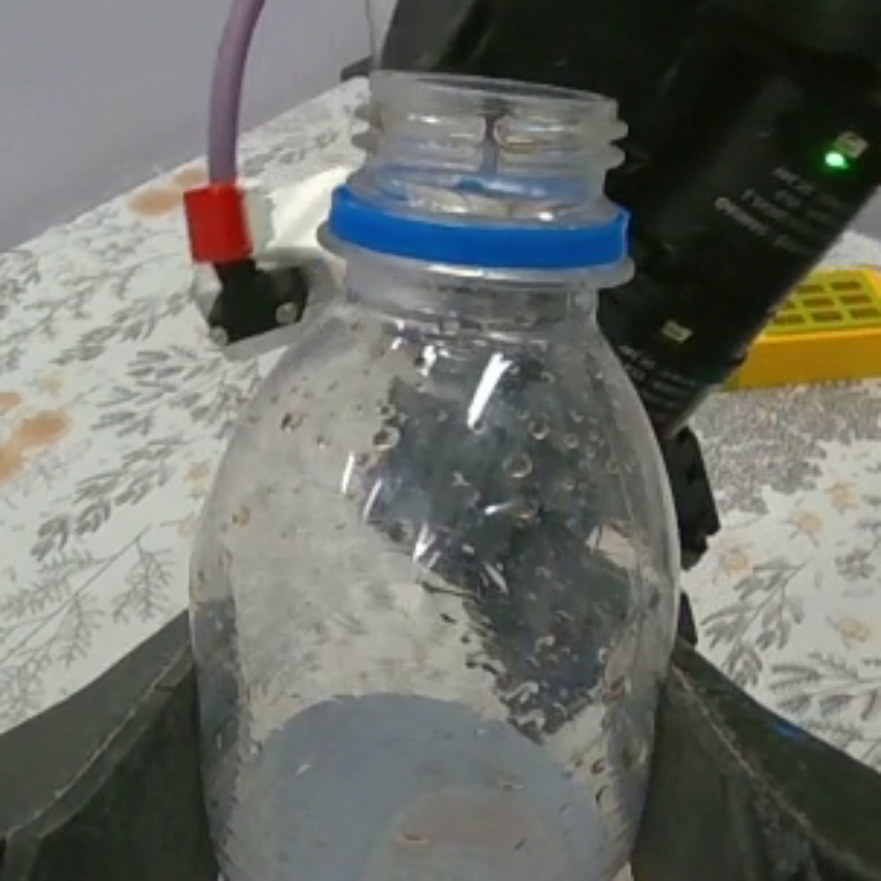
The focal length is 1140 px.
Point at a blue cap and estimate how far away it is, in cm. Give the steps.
Pixel: (356, 222)
Opposite edges: (330, 220), (625, 246)
Apparent size = √((625 - 330)² + (246 - 220)²) = 296 px
True size ≈ 2.9 cm
Depth = focal length · true size / apparent size = 1140 · 2.9 / 296 = 11.2 cm
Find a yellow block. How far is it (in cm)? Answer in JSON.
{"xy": [841, 327], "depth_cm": 62.3}
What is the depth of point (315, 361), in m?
0.113
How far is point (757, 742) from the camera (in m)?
0.097
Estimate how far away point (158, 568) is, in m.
0.545
